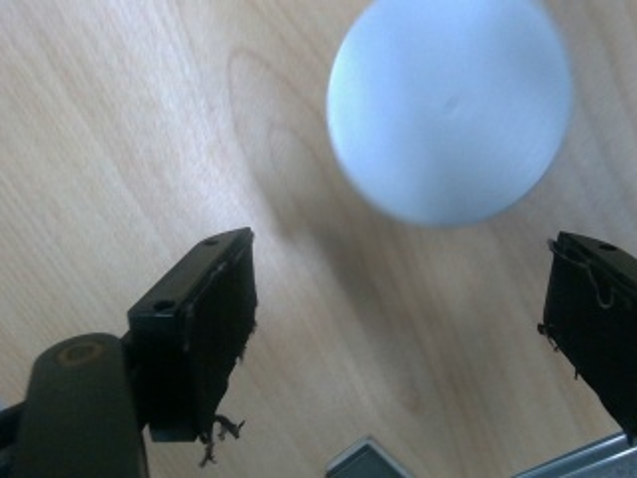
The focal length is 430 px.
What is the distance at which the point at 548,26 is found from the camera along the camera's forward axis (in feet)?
0.220

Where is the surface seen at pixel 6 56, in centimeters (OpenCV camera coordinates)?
(-8.3, -4.9, 12.3)

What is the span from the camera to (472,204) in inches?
2.89

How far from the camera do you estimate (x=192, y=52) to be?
0.394 feet

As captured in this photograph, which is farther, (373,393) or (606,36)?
(373,393)

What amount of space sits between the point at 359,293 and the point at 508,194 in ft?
0.236

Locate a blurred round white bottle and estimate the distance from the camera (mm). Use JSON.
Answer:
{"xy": [448, 104], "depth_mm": 69}

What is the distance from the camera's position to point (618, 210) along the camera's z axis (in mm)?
125

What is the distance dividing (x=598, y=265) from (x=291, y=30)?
9.4cm

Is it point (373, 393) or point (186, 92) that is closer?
point (186, 92)

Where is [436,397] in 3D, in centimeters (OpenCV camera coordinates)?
(4.1, 5.4, 14.6)

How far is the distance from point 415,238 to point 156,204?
7.8 centimetres

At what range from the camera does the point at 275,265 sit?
135mm

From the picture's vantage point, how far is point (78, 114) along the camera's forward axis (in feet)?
0.415

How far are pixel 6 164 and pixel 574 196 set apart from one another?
0.167 m

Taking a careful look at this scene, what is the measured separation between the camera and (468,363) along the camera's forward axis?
141 mm

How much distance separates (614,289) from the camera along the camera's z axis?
72mm

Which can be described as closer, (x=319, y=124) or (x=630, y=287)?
(x=630, y=287)
